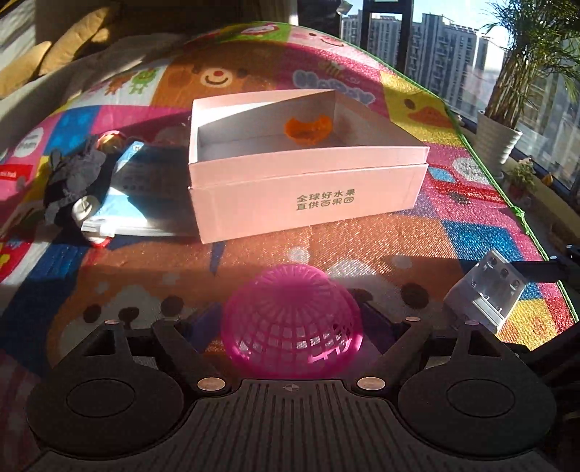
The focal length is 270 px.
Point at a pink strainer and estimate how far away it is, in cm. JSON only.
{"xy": [290, 323], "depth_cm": 11.8}
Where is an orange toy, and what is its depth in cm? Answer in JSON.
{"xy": [311, 133], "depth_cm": 32.6}
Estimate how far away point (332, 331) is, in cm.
11.7
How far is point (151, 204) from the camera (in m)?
0.187
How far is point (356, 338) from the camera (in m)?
0.120
